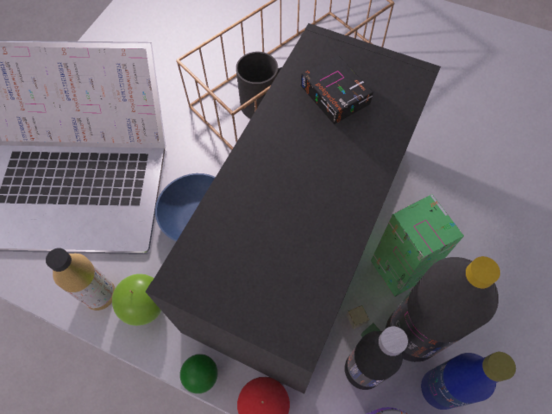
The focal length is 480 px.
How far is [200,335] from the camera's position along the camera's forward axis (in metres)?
0.702

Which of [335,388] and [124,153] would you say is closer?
[335,388]

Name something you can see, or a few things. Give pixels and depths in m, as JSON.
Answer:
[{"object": "bottle", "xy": [447, 305], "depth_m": 0.543}, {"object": "laptop", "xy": [79, 147], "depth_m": 0.933}, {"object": "box", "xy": [335, 89], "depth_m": 0.677}, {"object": "ball", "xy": [198, 373], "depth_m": 0.701}]

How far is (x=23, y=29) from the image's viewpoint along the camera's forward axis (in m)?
2.003

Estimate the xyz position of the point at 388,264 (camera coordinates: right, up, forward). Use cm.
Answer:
(17.8, -9.1, 76.4)

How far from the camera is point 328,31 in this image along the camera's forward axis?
2.507 feet

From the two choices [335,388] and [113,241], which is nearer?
[335,388]

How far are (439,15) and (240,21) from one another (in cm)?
48.3

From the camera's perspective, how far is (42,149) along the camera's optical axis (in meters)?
0.931

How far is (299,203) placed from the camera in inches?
24.75

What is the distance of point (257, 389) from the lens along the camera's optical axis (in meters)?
0.681

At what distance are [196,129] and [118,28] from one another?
342 mm

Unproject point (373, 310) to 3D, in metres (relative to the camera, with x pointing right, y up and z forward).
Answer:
(0.160, -0.170, 0.796)

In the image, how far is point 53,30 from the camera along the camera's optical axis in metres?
1.999

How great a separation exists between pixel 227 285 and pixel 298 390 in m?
0.252

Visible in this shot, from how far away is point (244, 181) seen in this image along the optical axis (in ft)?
2.115

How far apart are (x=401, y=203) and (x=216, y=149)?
1.202 ft
